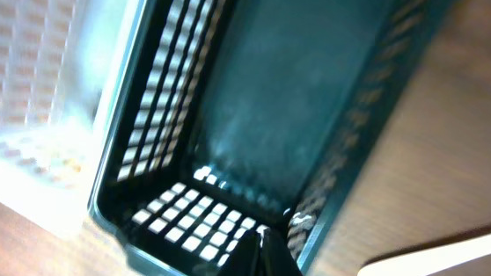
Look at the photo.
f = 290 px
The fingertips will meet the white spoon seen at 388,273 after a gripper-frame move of 101 mm to the right, 112 mm down and 90 mm forward.
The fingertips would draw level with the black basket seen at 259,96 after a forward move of 141 mm.
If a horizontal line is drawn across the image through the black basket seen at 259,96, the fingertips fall below it.
